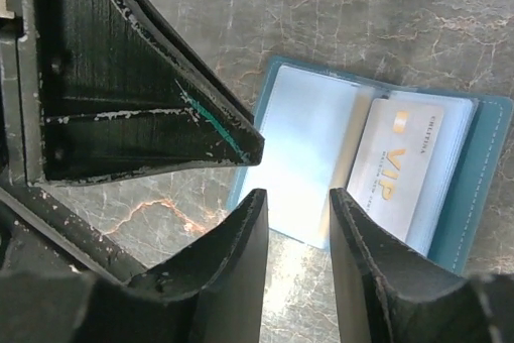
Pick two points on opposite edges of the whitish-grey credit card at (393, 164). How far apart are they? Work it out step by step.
Physical span: about 3.9 cm
Edge pixels: (357, 154), (425, 174)
Span in pixels = sqrt((425 - 357)^2 + (174 - 154)^2) = 71 px
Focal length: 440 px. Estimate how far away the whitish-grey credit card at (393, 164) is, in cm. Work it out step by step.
Distance from the camera = focal length * physical span / span in pixels = 440 * 3.9 / 71 = 24.2 cm
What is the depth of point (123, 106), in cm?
14.6
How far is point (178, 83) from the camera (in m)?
0.150
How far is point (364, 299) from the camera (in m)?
0.066
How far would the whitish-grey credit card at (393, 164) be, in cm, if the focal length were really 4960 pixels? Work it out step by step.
Distance from the camera = focal length * physical span / span in pixels = 4960 * 3.9 / 71 = 272.5 cm
